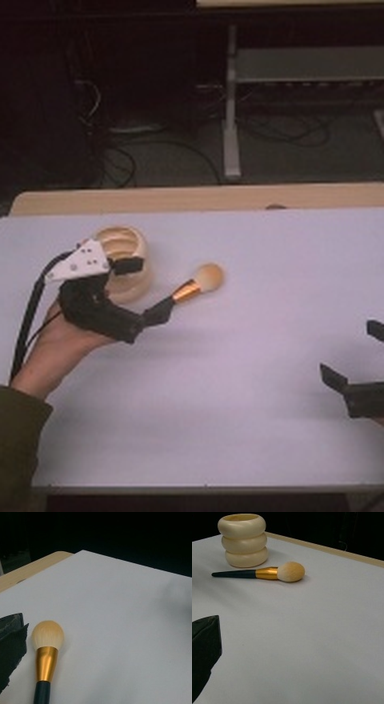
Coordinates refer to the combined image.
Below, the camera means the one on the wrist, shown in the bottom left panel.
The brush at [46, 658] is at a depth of 22.3 cm.
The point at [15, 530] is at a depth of 208.5 cm.
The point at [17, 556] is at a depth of 221.1 cm.
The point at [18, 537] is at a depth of 216.1 cm.
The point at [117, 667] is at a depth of 24.6 cm.
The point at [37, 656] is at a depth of 22.7 cm.
